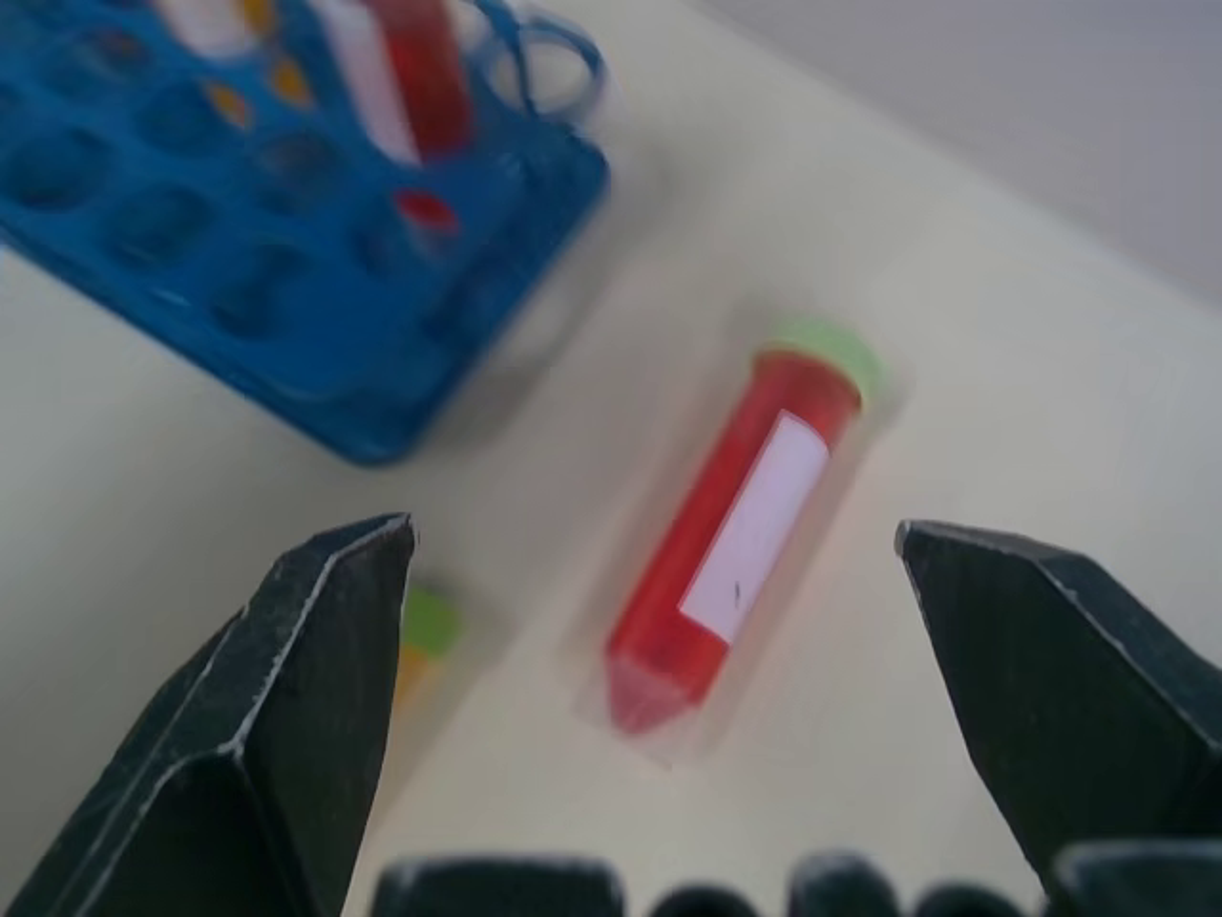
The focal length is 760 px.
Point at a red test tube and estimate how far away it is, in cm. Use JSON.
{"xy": [816, 373], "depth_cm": 21.0}
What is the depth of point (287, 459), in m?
0.220
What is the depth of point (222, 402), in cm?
22.5
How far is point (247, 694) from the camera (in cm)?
6.1
